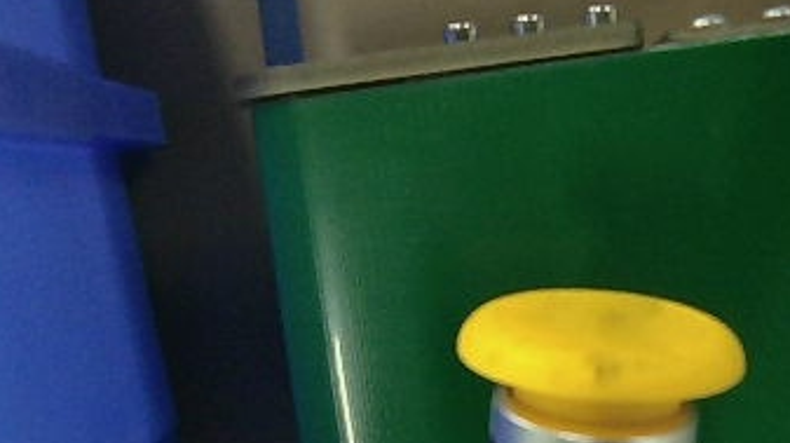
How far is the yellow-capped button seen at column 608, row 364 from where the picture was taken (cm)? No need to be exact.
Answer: 15 cm
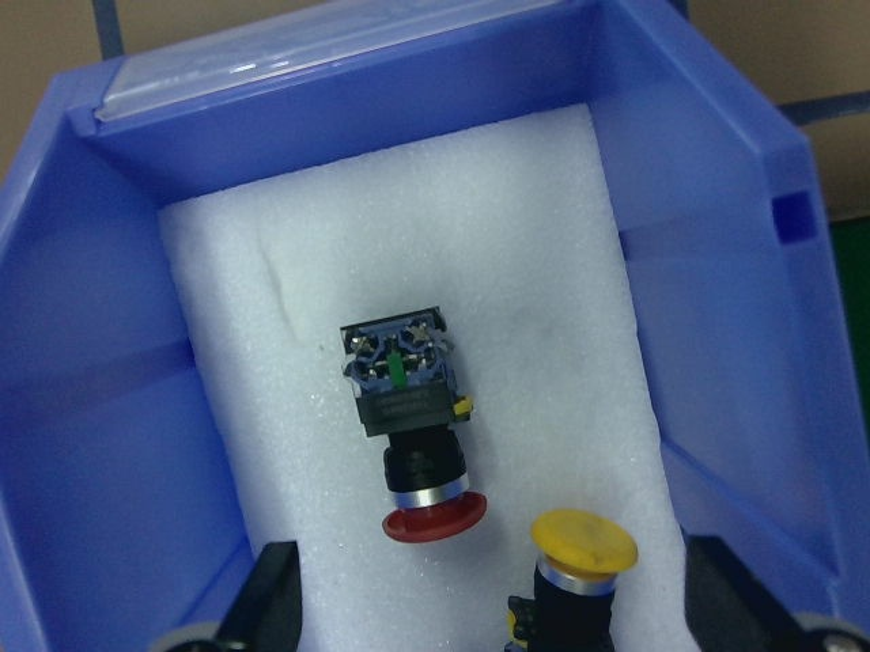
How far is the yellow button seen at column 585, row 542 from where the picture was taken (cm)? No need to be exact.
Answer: 22 cm
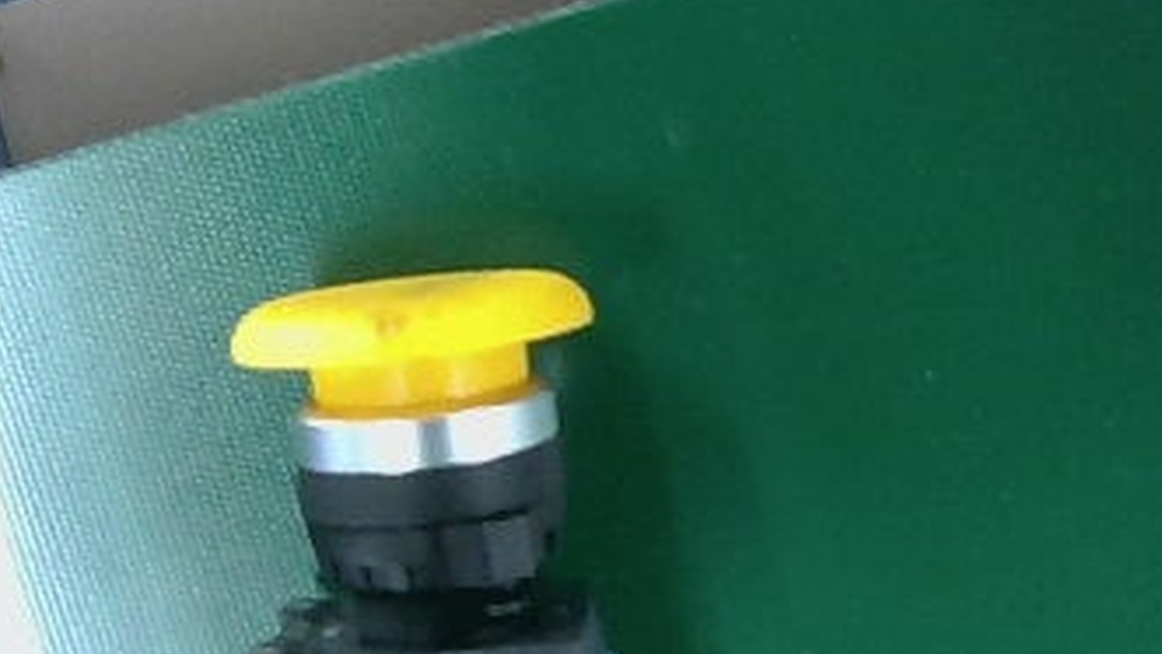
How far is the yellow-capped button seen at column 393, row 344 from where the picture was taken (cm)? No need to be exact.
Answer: 18 cm
